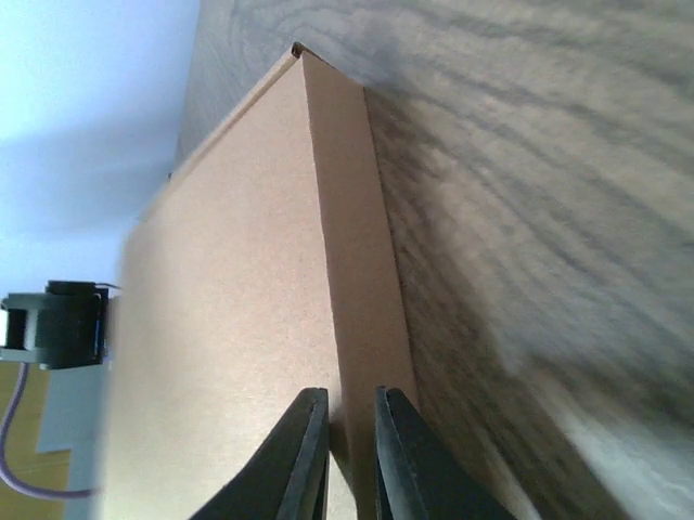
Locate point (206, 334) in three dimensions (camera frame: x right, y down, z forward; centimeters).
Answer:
(-5.5, 3.0, 16.8)

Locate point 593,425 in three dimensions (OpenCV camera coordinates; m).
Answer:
(0.045, 0.030, 0.076)

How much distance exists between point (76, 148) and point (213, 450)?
2.116ft

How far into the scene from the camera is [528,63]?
93mm

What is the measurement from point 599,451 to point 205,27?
0.537 meters

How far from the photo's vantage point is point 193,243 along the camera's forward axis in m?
0.194

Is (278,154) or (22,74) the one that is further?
(22,74)

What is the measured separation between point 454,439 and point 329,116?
0.102m

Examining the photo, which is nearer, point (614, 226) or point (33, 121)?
point (614, 226)

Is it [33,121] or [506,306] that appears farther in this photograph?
[33,121]

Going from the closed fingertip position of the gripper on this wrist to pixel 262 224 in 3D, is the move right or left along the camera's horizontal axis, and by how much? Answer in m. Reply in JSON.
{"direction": "left", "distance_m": 0.029}

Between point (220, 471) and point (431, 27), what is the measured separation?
15.7cm

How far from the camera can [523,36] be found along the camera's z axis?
0.312 feet

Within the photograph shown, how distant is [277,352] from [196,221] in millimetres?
96

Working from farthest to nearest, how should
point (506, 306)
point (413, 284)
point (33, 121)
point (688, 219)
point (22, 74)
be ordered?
point (33, 121) → point (22, 74) → point (413, 284) → point (506, 306) → point (688, 219)

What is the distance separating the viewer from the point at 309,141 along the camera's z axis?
0.129 metres

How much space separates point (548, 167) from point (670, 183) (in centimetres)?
2.3

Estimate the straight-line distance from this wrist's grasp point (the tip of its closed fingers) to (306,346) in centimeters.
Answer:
2.4

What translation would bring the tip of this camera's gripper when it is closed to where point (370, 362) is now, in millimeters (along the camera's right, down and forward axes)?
(5, -8, 12)

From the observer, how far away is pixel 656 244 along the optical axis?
0.069 metres

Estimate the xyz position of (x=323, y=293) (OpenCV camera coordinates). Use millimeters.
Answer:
(-6, 9, 110)

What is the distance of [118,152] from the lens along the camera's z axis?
2.149 ft

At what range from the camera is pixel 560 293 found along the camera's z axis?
0.273 feet

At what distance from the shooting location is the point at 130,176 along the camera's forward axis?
684mm

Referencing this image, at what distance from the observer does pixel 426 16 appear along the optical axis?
0.414 ft

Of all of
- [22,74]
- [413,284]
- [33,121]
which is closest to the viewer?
[413,284]

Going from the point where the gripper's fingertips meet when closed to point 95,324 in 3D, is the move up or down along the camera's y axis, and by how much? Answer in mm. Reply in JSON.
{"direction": "down", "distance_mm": 33}
